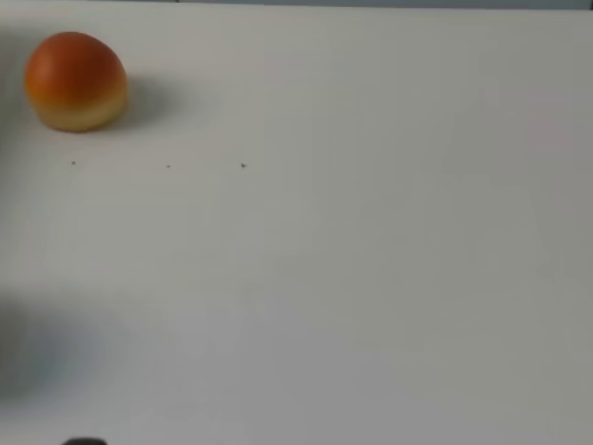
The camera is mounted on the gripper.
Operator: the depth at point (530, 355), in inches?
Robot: 17.3 in
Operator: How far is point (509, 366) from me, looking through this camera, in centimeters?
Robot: 43.6 cm
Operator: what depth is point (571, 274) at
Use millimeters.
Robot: 478 mm
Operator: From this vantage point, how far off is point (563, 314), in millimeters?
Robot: 458 mm
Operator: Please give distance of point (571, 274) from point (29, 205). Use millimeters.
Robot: 332 mm
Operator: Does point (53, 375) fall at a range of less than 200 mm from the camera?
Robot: no
